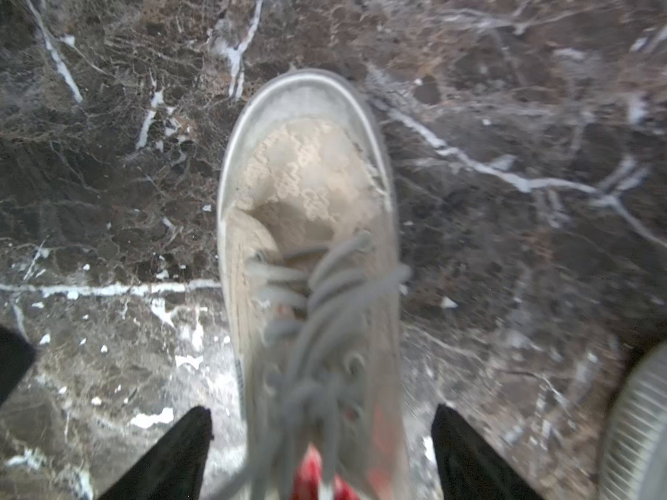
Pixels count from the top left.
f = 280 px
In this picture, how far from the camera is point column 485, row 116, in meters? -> 0.174 meters.
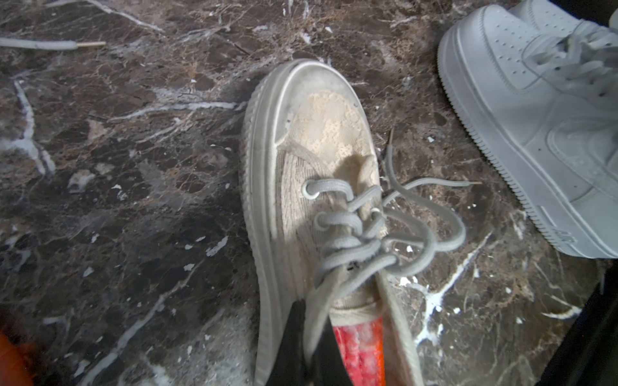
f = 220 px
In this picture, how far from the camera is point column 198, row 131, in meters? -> 0.178 meters.
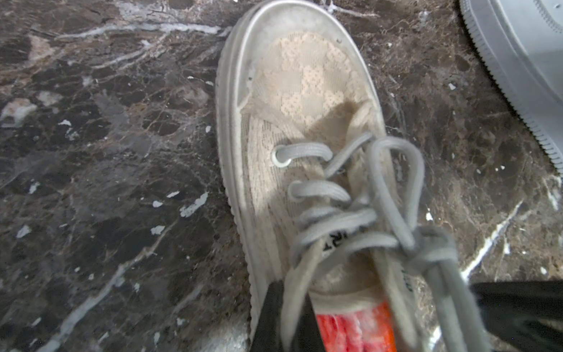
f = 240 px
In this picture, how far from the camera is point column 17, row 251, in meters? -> 0.119 meters.
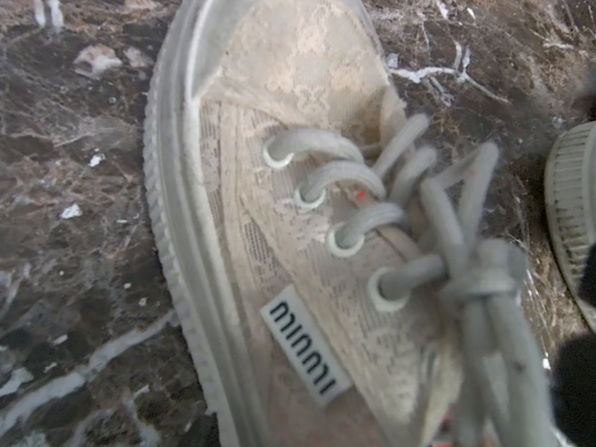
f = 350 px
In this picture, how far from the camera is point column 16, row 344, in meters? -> 0.107 meters.
